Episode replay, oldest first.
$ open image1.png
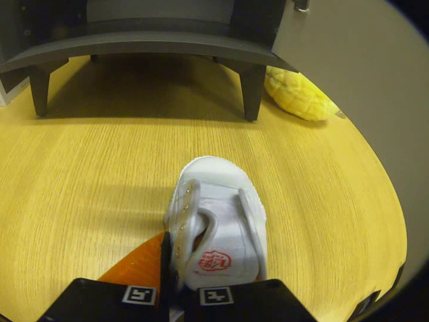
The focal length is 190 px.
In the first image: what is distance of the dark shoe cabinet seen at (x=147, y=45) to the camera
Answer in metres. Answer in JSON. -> {"answer_m": 0.144}
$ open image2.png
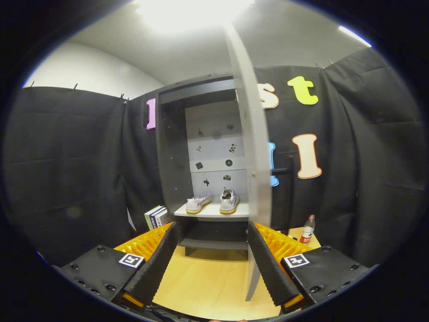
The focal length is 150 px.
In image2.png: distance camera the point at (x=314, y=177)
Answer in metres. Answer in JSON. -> {"answer_m": 0.691}
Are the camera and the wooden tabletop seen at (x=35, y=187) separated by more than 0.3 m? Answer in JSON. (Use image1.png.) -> {"answer": false}
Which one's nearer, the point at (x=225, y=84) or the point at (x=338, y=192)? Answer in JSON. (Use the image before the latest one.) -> {"answer": "point at (x=338, y=192)"}
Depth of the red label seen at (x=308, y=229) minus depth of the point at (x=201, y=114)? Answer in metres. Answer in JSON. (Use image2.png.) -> {"answer_m": -0.337}
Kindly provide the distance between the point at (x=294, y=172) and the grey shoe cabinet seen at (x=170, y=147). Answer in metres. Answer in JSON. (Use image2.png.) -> {"answer_m": 0.670}
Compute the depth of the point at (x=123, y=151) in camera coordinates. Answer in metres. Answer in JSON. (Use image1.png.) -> {"answer_m": 0.203}
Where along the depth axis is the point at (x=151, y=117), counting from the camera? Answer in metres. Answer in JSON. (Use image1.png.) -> {"answer_m": 0.248}
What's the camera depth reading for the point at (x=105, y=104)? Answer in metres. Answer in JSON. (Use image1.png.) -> {"answer_m": 0.253}
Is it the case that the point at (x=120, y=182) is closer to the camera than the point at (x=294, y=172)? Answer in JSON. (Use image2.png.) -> {"answer": false}
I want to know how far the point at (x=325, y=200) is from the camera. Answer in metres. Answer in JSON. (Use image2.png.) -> {"answer_m": 0.648}
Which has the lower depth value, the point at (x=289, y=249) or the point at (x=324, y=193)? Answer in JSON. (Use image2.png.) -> {"answer": "point at (x=289, y=249)"}
